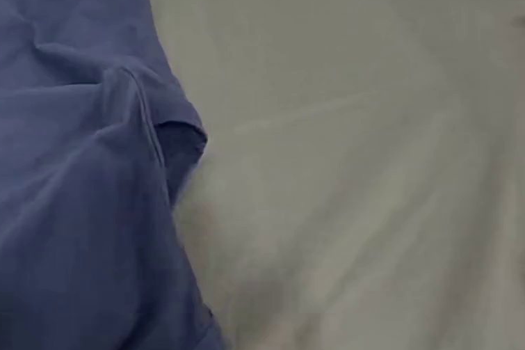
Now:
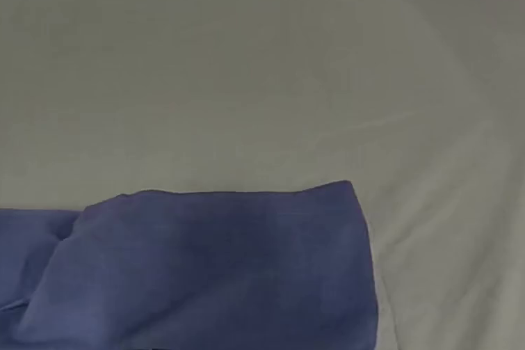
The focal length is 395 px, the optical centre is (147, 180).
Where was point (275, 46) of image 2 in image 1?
[165, 10]
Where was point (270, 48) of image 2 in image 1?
[157, 13]
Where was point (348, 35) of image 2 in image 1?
out of view
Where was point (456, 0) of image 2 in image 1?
out of view
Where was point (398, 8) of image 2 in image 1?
out of view
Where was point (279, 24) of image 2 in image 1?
out of view
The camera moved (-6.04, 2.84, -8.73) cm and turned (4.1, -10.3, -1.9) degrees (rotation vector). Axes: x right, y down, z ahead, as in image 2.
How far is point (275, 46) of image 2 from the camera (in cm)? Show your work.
Match in image 1: (165, 10)
Lens distortion: too large to triangulate
Estimated depth ≈ 37.0 cm
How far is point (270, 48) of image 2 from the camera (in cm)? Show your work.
Match in image 1: (157, 13)
Lens distortion: too large to triangulate
Estimated depth ≈ 36.8 cm
